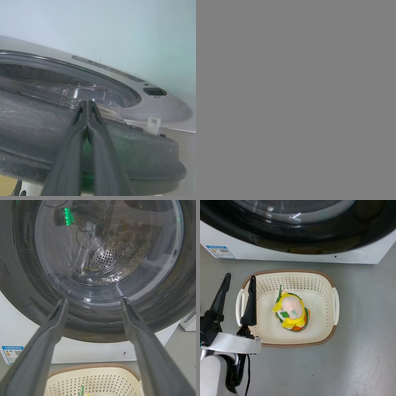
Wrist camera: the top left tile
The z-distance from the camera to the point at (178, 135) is 55.2 centimetres.
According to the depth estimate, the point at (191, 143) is 52.8 centimetres from the camera.
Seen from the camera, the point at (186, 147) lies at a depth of 53.4 centimetres.
